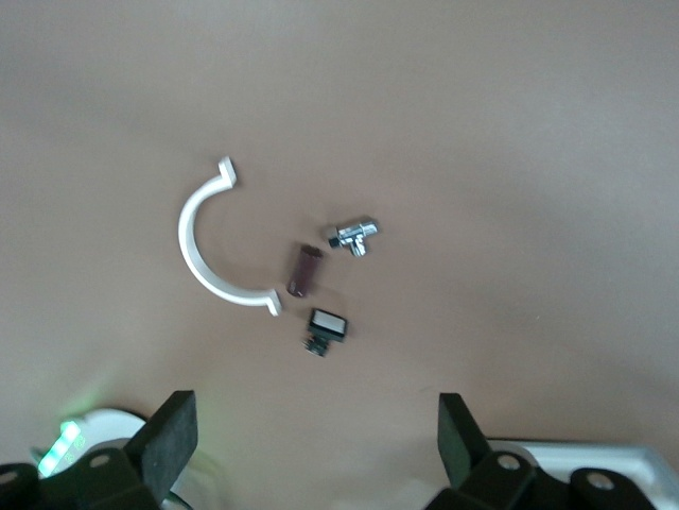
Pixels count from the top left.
Is moving the gripper left a move toward the white C-shaped clip at x=187, y=234? Yes or no? yes
Toward which side of the frame must the white C-shaped clip at x=187, y=234 be moved to get to the white-faced black switch at x=327, y=326? Say left or right. right
In the camera image, is the white C-shaped clip at x=187, y=234 up or down from the white-faced black switch at x=327, y=326? up
Hey, if I nudge the gripper 90 centimeters forward, are the fingertips going to end up short of the white-faced black switch at x=327, y=326? Yes or no? no
